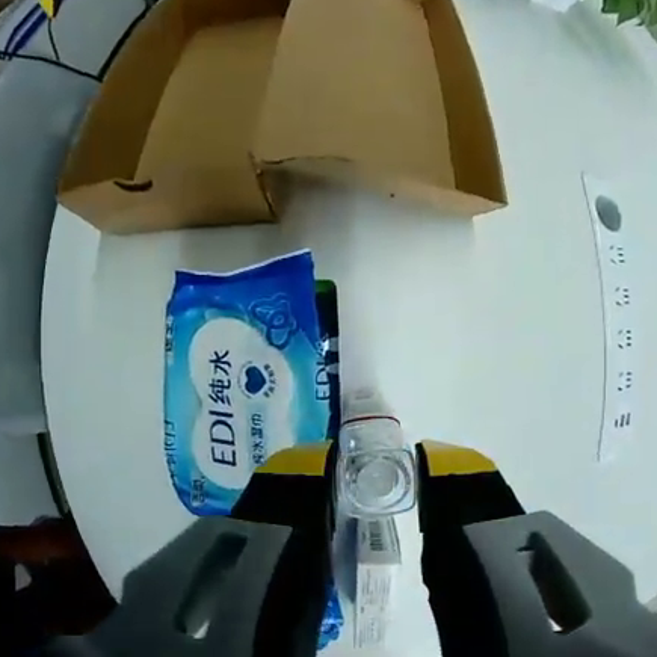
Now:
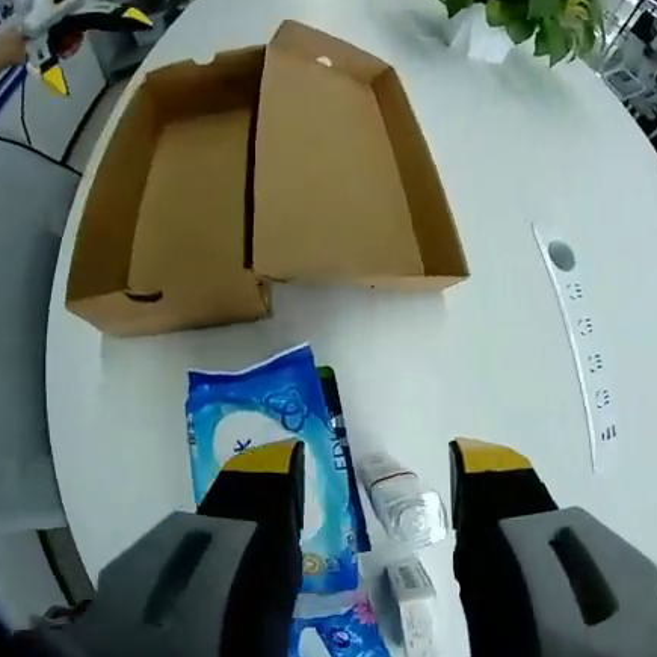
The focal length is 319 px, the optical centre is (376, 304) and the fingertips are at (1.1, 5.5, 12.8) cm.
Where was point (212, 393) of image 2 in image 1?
[196, 295]
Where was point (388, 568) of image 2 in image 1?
[358, 519]
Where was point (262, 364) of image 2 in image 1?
[253, 267]
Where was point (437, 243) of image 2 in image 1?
[473, 159]
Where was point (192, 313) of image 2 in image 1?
[187, 207]
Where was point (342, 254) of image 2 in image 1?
[362, 151]
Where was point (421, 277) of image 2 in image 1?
[451, 191]
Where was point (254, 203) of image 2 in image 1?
[268, 90]
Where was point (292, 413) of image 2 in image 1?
[279, 326]
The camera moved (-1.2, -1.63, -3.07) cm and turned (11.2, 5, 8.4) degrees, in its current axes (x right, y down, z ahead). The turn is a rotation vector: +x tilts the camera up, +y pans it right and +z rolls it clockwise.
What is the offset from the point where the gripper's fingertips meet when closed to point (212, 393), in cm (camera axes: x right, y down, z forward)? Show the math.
Same point in image 1: (196, 295)
Lens distortion: large, but it mostly cancels out here
Without the rotation = (196, 295) rotated by (-11.2, -5, -8.4) degrees = (158, 390)
Disparity in x = 158 - 212 = -54 px
Pixels from centre = 158 - 376 = -218 px
Depth = (focal length × move right - pixels from centre × move ahead) / disparity = (319 × (-1.2) - (-218) × (-3.07)) / (-54) = (-382.8 - 669.26) / (-54) = -1052.06 / (-54) = 19.5 cm
Right of the camera ≈ -11.5 cm
Down from the camera ≈ 6.2 cm
From the fingertips = (right, down, depth) - fingertips = (-11.5, 6.2, 19.5) - (1.1, 5.5, 12.8) = (-12.6, 0.7, 6.7) cm
Is that point where the fingertips would close? no
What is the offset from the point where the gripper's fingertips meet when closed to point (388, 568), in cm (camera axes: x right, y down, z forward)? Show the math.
Same point in image 1: (358, 519)
Lens distortion: too large to triangulate
Depth by eye ≈ 19.4 cm
Right of the camera ≈ 1.0 cm
Down from the camera ≈ 21.7 cm
From the fingertips = (right, down, depth) - fingertips = (1.0, 21.7, 19.4) - (1.1, 5.5, 12.8) = (-0.1, 16.2, 6.6) cm
Is that point where the fingertips would close? no
